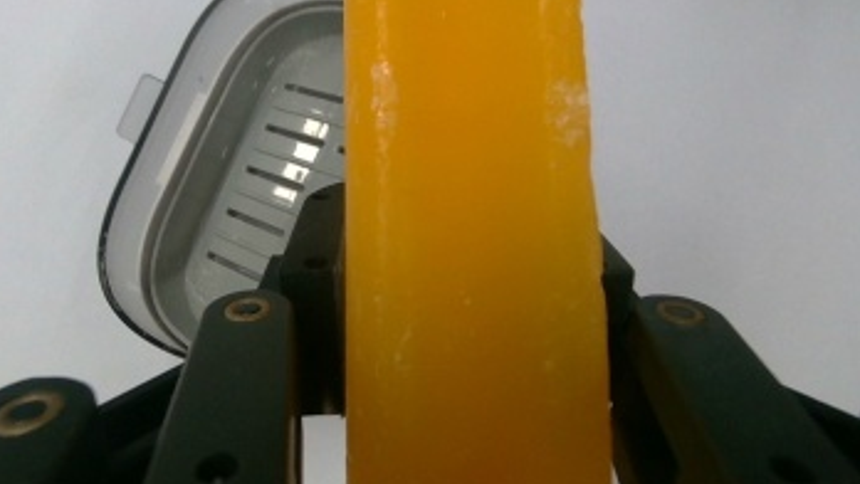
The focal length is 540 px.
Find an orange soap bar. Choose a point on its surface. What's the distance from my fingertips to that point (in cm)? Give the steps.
Where the fingertips would meet: pixel (421, 219), depth ≈ 10.8 cm
Orange soap bar: pixel (480, 366), depth ≈ 7.1 cm
Ahead = object depth - fingertip depth = 7.1 - 10.8 = -3.7 cm
Right of the fingertips ≈ 0.6 cm
Down from the fingertips ≈ 2.1 cm
Straight-line distance = √(ahead² + right² + down²) = √((-3.7)² + 0.6² + 2.1²) = 4.3 cm
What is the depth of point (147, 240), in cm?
17.4
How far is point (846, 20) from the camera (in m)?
0.209
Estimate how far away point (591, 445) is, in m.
0.071
